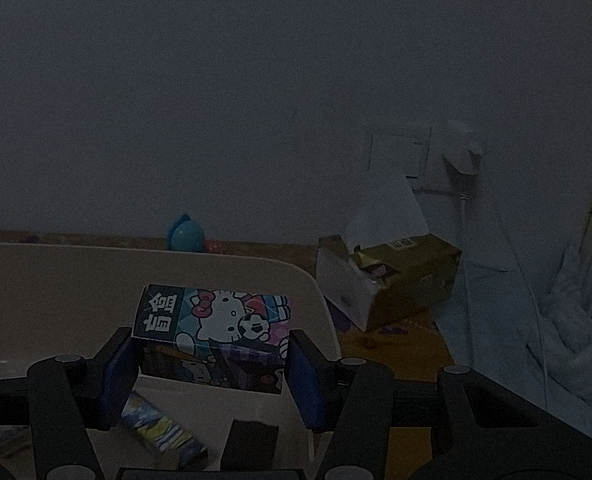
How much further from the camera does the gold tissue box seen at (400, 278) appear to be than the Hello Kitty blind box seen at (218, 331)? 32.1 centimeters, approximately.
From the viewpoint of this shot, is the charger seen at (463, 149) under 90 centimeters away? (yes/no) Yes.
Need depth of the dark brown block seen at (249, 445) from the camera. Roughly 28.2 centimeters.
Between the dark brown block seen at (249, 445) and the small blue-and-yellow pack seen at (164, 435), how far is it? Roughly 5.8 centimeters.
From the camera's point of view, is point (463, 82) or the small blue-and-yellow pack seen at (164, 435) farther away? Point (463, 82) is farther.
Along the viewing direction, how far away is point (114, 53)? The depth is 50.9 centimeters.
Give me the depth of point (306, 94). It's roughly 55.0 centimeters from the lens.
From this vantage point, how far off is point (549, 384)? Somewhere near 48.8 centimeters.
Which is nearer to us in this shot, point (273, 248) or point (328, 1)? Point (328, 1) is nearer.
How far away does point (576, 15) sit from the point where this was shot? Depth: 51.5 centimeters.
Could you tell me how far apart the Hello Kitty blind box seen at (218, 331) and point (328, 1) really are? Roughly 48.4 centimeters in a straight line.
